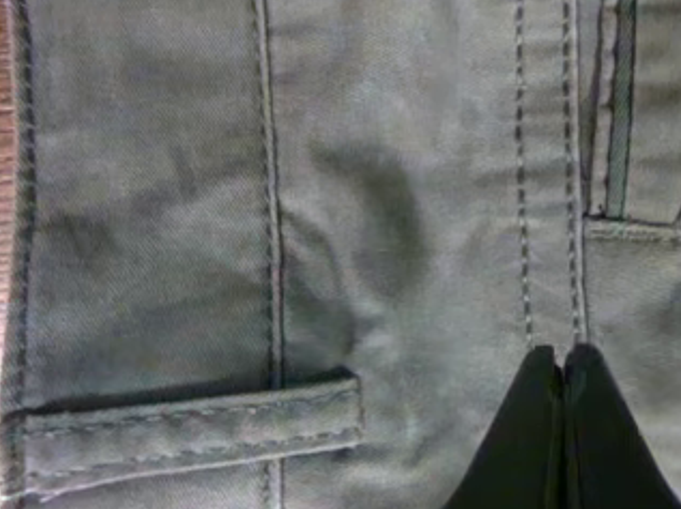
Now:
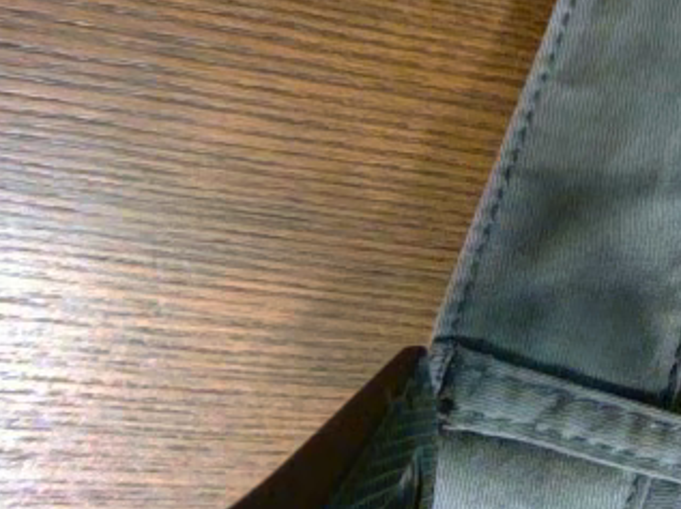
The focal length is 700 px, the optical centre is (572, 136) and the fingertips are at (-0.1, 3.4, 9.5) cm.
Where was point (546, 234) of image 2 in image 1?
[88, 275]
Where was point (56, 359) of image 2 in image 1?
out of view
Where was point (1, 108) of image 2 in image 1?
out of view
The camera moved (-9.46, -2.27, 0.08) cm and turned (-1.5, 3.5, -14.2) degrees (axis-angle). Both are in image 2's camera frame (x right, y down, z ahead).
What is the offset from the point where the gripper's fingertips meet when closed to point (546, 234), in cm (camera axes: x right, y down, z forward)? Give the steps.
In image 1: (88, 275)
Lens distortion: small
Without the rotation = (88, 275) rotated by (1.5, -3.5, 14.2) degrees = (5, 129)
Disparity in x = 5 − 546 = -541 px
Pixels from centre = 5 − 572 = -567 px
Depth = (focal length × move right − pixels from centre × move ahead) ÷ disparity = (700 × (-9.46) − (-567) × 0.08) ÷ (-541) = (-6622 − (-45.36)) ÷ (-541) = -6576.64 ÷ (-541) = 12.2 cm
Right of the camera = (x − centre x) × depth ÷ focal length = (546 − 572) × 12.2 ÷ 700 = -0.5 cm
Down from the camera = (y − centre y) × depth ÷ focal length = (234 − 136) × 12.2 ÷ 700 = 1.7 cm
From the fingertips = (right, down, depth) − fingertips = (-0.5, 1.7, 12.2) − (-0.1, 3.4, 9.5) = (-0.4, -1.7, 2.7) cm
Between the fingers? no
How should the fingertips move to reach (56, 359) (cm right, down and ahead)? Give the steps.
In image 1: out of view, so can't triangulate
Estimated depth ≈ 11.3 cm
Right of the camera = (x − centre x) × depth ÷ focal length = (56 − 572) × 11.3 ÷ 700 = -8.3 cm
Down from the camera = (y − centre y) × depth ÷ focal length = (359 − 136) × 11.3 ÷ 700 = 3.6 cm
From the fingertips = (right, down, depth) − fingertips = (-8.3, 3.6, 11.3) − (-0.1, 3.4, 9.5) = (-8.2, 0.2, 1.8) cm
Between the fingers? no
